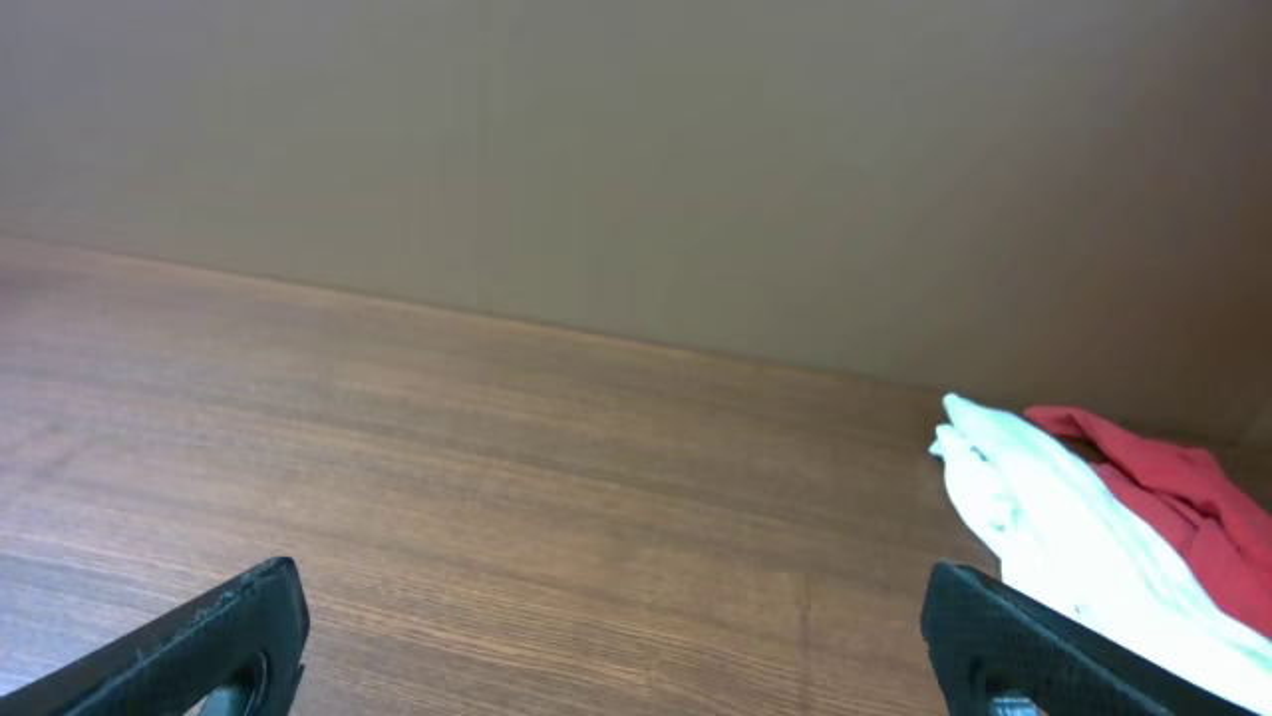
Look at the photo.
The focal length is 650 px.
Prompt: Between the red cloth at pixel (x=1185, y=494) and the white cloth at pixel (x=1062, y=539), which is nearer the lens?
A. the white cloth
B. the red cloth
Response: A.

